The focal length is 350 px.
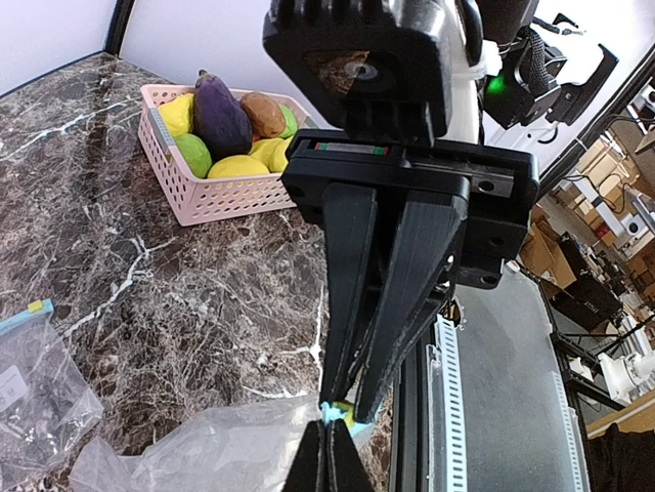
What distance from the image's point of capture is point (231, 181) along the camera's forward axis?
1.259 feet

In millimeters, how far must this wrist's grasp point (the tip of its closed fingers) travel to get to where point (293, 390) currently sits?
264

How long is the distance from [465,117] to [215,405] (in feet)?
0.980

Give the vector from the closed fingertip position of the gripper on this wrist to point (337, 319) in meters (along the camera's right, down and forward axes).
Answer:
(0.004, -0.031, 0.021)

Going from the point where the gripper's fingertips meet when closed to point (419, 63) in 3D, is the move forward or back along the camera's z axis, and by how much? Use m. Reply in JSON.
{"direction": "back", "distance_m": 0.036}

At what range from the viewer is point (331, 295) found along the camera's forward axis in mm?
116

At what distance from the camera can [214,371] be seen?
31.1 centimetres

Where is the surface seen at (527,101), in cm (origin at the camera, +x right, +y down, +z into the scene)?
(12.7, -8.8, 17.5)

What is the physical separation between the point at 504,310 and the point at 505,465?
356 millimetres

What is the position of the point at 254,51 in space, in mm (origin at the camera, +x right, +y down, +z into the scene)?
(-129, -391, 622)

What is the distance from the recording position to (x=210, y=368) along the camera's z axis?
1.018 ft

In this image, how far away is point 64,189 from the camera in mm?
340

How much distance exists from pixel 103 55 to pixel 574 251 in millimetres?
3878

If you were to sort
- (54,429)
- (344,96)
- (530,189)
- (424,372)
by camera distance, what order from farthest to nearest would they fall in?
(424,372) > (54,429) > (530,189) > (344,96)

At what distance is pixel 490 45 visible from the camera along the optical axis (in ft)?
0.275

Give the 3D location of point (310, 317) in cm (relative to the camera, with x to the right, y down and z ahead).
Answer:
(-1.0, 8.3, 41.3)

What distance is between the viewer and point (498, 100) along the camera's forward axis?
0.627 feet

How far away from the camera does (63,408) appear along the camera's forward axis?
0.699 feet

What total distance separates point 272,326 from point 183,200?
173 mm

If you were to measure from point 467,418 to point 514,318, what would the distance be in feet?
1.128

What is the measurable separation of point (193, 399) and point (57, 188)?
29.1cm

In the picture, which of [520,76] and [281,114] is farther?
[281,114]

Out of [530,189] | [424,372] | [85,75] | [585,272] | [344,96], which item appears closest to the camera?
[344,96]

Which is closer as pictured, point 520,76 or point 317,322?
point 520,76

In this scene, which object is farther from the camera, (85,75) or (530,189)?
(85,75)

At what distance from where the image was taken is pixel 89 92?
46.6 cm

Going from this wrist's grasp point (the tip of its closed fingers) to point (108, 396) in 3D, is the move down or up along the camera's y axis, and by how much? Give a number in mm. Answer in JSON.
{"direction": "down", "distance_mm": 71}
